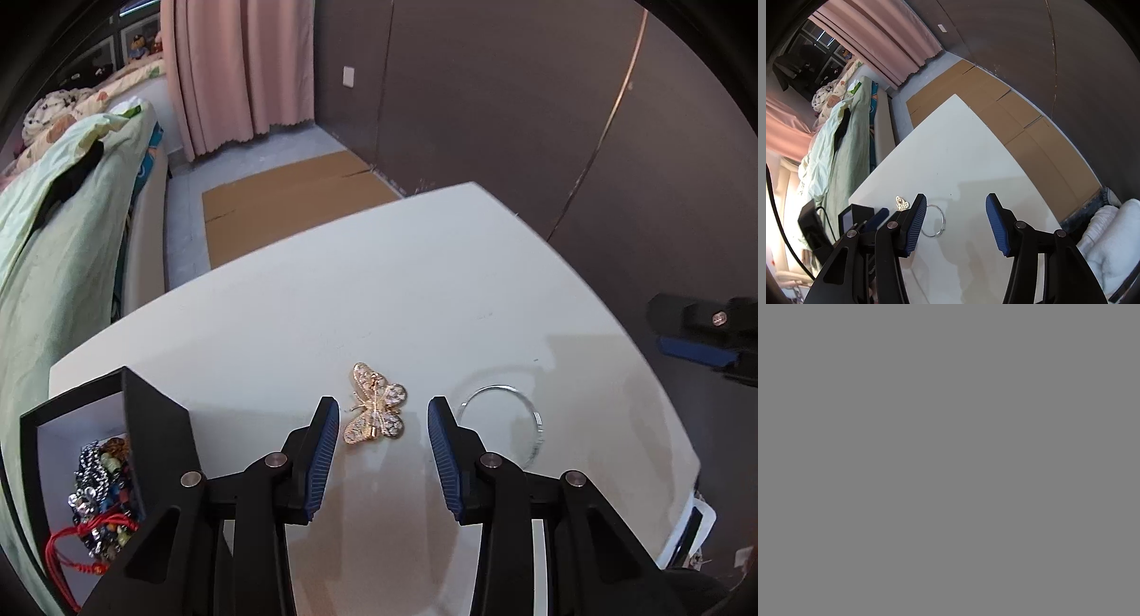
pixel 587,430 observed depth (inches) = 6
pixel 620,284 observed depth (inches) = 17
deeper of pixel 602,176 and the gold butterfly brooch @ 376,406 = pixel 602,176
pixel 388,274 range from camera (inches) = 7
